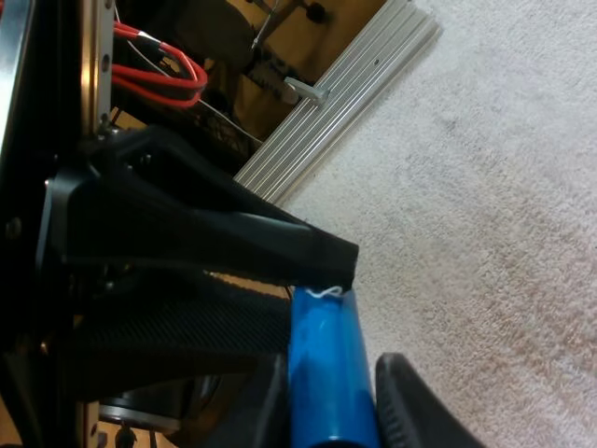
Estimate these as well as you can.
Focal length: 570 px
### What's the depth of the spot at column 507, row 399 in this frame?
34.1 centimeters

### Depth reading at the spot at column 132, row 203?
14.1 centimeters

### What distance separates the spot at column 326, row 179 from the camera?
54.1 centimeters

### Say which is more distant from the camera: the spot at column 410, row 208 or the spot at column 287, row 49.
the spot at column 287, row 49

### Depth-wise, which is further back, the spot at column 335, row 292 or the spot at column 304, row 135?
the spot at column 304, row 135

